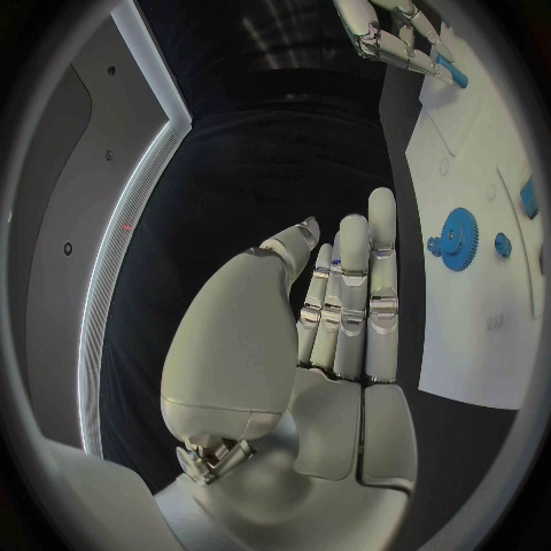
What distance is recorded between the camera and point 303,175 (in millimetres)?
703

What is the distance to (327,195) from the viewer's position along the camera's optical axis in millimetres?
649

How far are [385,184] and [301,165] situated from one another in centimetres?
42.8

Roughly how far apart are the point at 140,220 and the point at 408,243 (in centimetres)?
157.6

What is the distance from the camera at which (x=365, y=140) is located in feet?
2.256

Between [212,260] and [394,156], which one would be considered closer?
[394,156]

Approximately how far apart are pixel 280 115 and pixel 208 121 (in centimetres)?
75.5

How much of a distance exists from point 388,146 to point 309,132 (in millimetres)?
599

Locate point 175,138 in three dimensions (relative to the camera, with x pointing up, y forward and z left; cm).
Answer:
(108.8, 110.8, 101.3)

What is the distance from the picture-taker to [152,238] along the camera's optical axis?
2.781ft

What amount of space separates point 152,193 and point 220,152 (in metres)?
0.708

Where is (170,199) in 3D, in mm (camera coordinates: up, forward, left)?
(437, 902, 761)

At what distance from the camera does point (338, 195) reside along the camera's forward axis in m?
0.638

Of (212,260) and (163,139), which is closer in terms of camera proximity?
(212,260)

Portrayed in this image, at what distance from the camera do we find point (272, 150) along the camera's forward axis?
0.791 metres

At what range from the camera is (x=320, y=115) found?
31.74 inches

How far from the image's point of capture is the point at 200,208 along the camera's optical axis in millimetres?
799

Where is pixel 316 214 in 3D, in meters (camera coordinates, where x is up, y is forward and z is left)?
(0.214, 0.640, -0.165)

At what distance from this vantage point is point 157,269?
764 millimetres

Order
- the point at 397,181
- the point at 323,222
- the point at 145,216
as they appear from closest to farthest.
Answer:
the point at 397,181
the point at 323,222
the point at 145,216

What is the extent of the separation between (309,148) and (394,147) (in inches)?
21.42

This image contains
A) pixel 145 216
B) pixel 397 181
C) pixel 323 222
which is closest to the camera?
pixel 397 181
